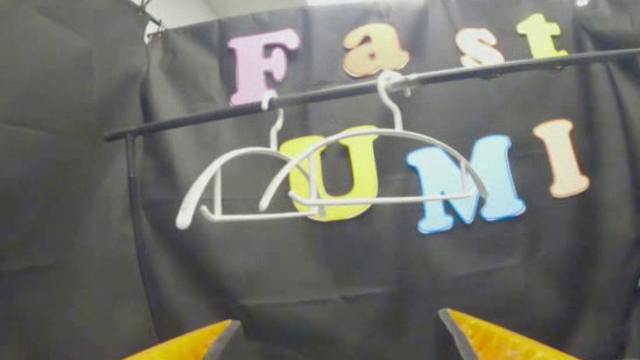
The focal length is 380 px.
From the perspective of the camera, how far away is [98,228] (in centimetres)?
92.9

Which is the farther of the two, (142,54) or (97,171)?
(142,54)

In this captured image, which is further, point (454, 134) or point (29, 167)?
point (454, 134)

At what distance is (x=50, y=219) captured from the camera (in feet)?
2.529

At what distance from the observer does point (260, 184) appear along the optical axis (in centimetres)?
106.2

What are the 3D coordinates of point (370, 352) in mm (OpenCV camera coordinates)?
(131, 547, 929)

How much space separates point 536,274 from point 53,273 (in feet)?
4.146

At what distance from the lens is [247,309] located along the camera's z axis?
1012mm

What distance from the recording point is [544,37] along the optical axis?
3.234 feet

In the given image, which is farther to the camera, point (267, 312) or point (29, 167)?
point (267, 312)

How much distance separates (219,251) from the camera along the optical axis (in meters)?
1.055

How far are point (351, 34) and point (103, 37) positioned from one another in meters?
0.871

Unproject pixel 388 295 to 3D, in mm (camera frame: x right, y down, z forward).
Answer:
(180, 356, 949)

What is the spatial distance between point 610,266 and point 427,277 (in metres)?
0.568

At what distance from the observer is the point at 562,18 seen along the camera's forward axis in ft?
3.197

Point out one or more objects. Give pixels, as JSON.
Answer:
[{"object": "black rail", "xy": [382, 84]}]

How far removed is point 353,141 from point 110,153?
75.6 cm

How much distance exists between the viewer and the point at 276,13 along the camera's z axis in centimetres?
123.2
